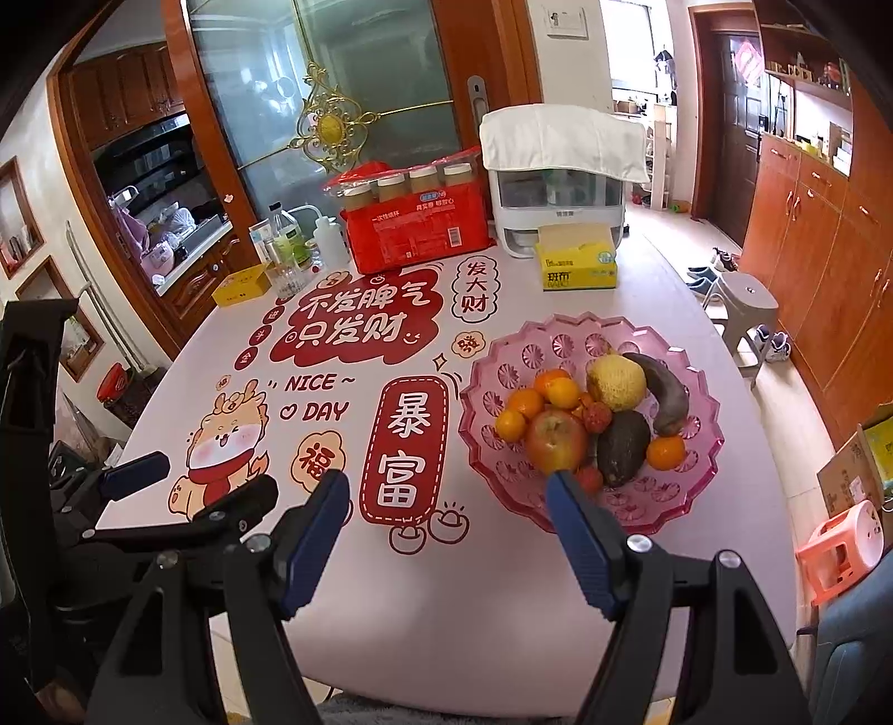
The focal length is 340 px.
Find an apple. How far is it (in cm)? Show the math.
Pixel: (556, 441)
Edge pixels: (524, 446), (588, 435)
Size in the image = sqrt((588 - 524)^2 + (446 - 435)^2) = 65 px
Real size: about 6.2 cm
Distance = focal length * real size / size in the image = 340 * 6.2 / 65 = 32.4 cm
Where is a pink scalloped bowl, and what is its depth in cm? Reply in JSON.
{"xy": [656, 497], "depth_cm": 26.1}
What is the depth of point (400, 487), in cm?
36.8
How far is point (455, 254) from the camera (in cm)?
68.1
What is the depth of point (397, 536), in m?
0.328
